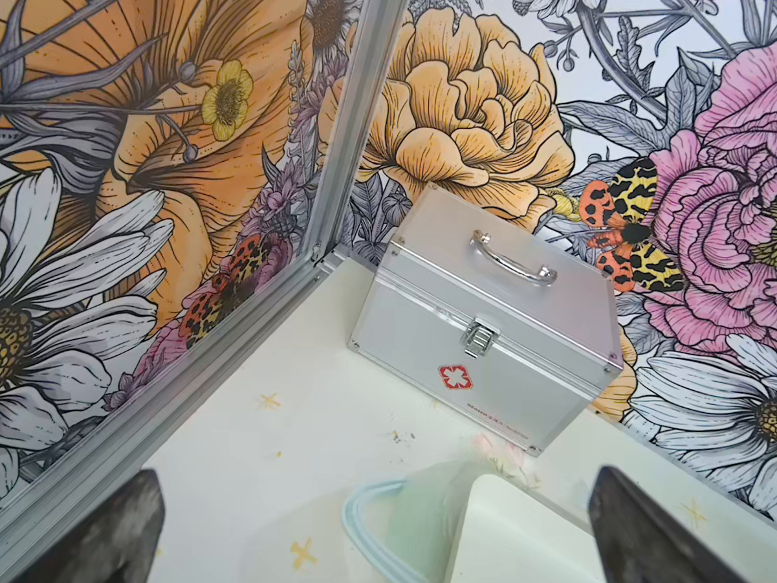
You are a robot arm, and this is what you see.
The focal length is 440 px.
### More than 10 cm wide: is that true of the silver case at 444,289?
Yep.

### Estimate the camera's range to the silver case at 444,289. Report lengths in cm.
44.1 cm.

